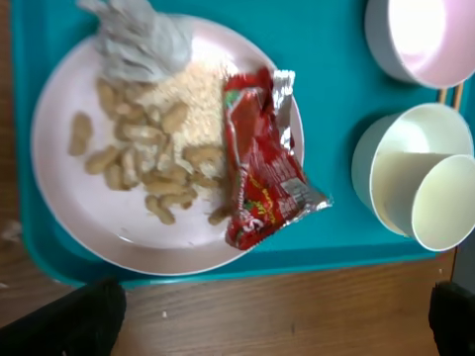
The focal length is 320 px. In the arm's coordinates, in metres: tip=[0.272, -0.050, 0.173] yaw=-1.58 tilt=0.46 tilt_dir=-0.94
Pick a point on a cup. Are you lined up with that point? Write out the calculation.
Cup: pixel (450, 202)
Where the gripper would land: (197, 185)
Offset right in the picture ≈ 0.195 m
Offset up in the picture ≈ -0.016 m
Picture right, in the arm's axes = (cos(yaw), sin(yaw)) = (cos(-1.58), sin(-1.58)) = (-0.009, -1.000)
Picture up, in the arm's axes = (-sin(yaw), cos(yaw)) = (1.000, -0.009)
Move = offset right × picture right + offset up × picture up = 0.195 × (-0.009, -1.000) + (-0.016) × (1.000, -0.009) = (-0.018, -0.195) m
Target = tip + move = (0.272, -0.050) + (-0.018, -0.195) = (0.254, -0.245) m
Length of the move = √((-0.018)² + (-0.195)²) = 0.196 m
Lined up (within 0.02 m)? 0.196 ≥ 0.02, so no
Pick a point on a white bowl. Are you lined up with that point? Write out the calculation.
White bowl: pixel (386, 163)
Where the gripper would land: (197, 185)
Offset right in the picture ≈ 0.154 m
Offset up in the picture ≈ 0.013 m
Picture right, in the arm's axes = (cos(yaw), sin(yaw)) = (cos(-1.58), sin(-1.58)) = (-0.009, -1.000)
Picture up, in the arm's axes = (-sin(yaw), cos(yaw)) = (1.000, -0.009)
Move = offset right × picture right + offset up × picture up = 0.154 × (-0.009, -1.000) + 0.013 × (1.000, -0.009) = (0.012, -0.154) m
Target = tip + move = (0.272, -0.050) + (0.012, -0.154) = (0.284, -0.204) m
Length of the move = √(0.012² + (-0.154)²) = 0.154 m
Lined up (within 0.02 m)? 0.154 ≥ 0.02, so no
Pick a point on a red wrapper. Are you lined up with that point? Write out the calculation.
Red wrapper: pixel (262, 159)
Where the gripper would land: (197, 185)
Offset right in the picture ≈ 0.045 m
Offset up in the picture ≈ 0.020 m
Picture right, in the arm's axes = (cos(yaw), sin(yaw)) = (cos(-1.58), sin(-1.58)) = (-0.009, -1.000)
Picture up, in the arm's axes = (-sin(yaw), cos(yaw)) = (1.000, -0.009)
Move = offset right × picture right + offset up × picture up = 0.045 × (-0.009, -1.000) + 0.020 × (1.000, -0.009) = (0.020, -0.045) m
Target = tip + move = (0.272, -0.050) + (0.020, -0.045) = (0.292, -0.095) m
Length of the move = √(0.020² + (-0.045)²) = 0.049 m
Lined up (within 0.02 m)? 0.049 ≥ 0.02, so no
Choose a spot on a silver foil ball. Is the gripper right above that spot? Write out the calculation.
Silver foil ball: pixel (140, 44)
Where the gripper would land: (197, 185)
Offset right in the picture ≈ -0.034 m
Offset up in the picture ≈ 0.093 m
Picture right, in the arm's axes = (cos(yaw), sin(yaw)) = (cos(-1.58), sin(-1.58)) = (-0.009, -1.000)
Picture up, in the arm's axes = (-sin(yaw), cos(yaw)) = (1.000, -0.009)
Move = offset right × picture right + offset up × picture up = -0.034 × (-0.009, -1.000) + 0.093 × (1.000, -0.009) = (0.093, 0.033) m
Target = tip + move = (0.272, -0.050) + (0.093, 0.033) = (0.365, -0.017) m
Length of the move = √(0.093² + 0.033²) = 0.099 m
Lined up (within 0.02 m)? 0.099 ≥ 0.02, so no
